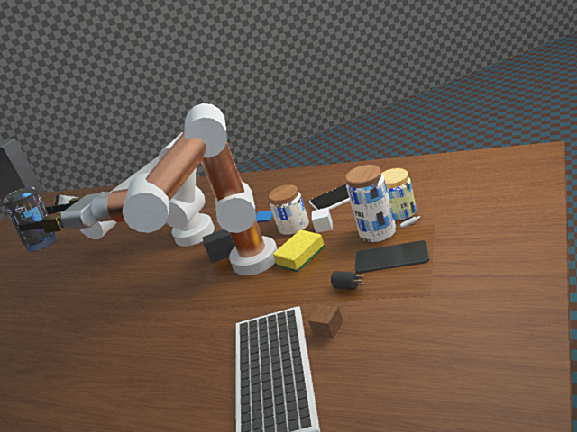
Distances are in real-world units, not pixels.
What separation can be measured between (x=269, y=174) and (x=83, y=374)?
2.618ft

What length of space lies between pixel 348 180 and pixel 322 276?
0.676 ft

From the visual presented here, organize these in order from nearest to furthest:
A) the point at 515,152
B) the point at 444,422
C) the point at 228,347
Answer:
1. the point at 444,422
2. the point at 228,347
3. the point at 515,152

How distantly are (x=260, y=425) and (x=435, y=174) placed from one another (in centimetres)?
79.5

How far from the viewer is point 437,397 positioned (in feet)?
2.900

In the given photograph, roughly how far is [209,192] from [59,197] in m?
0.426

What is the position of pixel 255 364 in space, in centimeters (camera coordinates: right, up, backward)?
(-5.8, -26.1, -102.4)

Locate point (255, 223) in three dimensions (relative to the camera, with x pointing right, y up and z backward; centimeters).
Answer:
(-7.2, -1.7, -127.8)

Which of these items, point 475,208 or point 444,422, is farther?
point 475,208

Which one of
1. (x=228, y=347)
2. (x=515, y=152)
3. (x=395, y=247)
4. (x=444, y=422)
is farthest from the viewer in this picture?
(x=515, y=152)

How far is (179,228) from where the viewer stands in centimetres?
147.0

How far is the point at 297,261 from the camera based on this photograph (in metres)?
1.250

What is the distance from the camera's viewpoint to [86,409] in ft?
3.521

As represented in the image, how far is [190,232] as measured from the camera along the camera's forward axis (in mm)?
1474

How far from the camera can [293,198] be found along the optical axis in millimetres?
1351

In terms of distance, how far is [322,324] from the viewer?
1041 mm

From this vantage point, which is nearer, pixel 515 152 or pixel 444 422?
pixel 444 422

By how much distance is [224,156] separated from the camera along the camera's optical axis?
3.874 feet

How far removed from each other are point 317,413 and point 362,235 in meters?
0.456

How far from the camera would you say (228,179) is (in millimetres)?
1201

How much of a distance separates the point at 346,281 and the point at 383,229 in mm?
170

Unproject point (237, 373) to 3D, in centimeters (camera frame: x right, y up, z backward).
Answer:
(-8.9, -27.7, -102.2)
